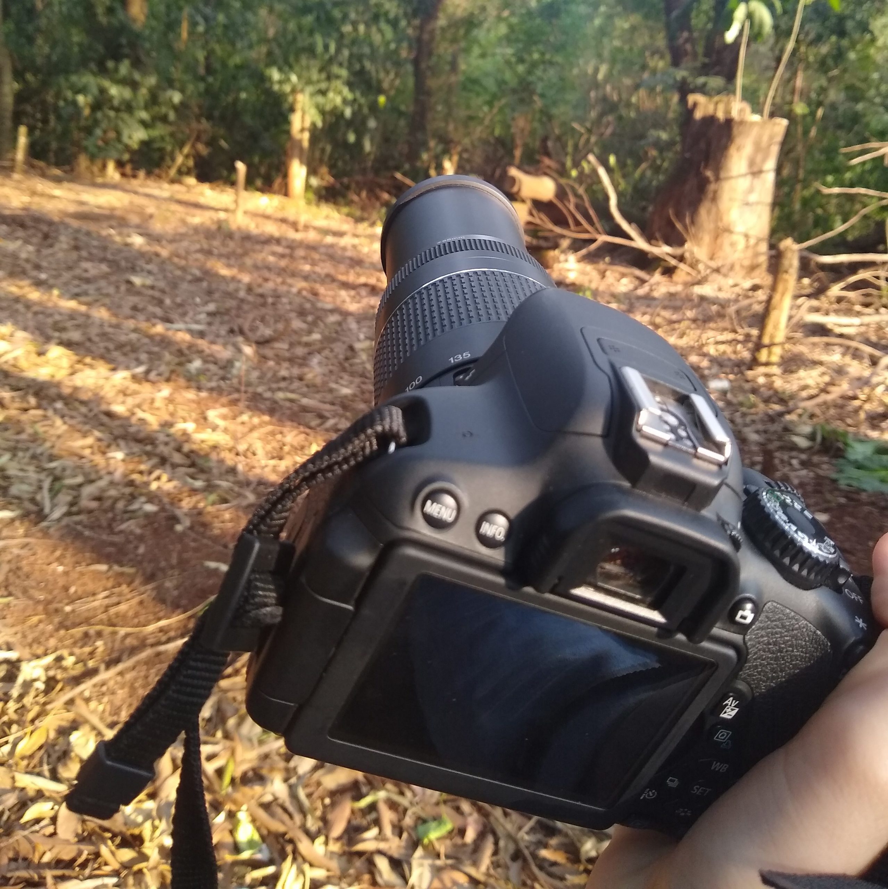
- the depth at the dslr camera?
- ~10.4 in.
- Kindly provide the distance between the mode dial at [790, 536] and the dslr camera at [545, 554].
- ~2.5 in.
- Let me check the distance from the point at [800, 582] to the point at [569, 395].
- ~2.9 in.
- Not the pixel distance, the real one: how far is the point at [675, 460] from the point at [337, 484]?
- ~3.0 in.
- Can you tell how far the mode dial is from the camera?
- ~11.3 in.
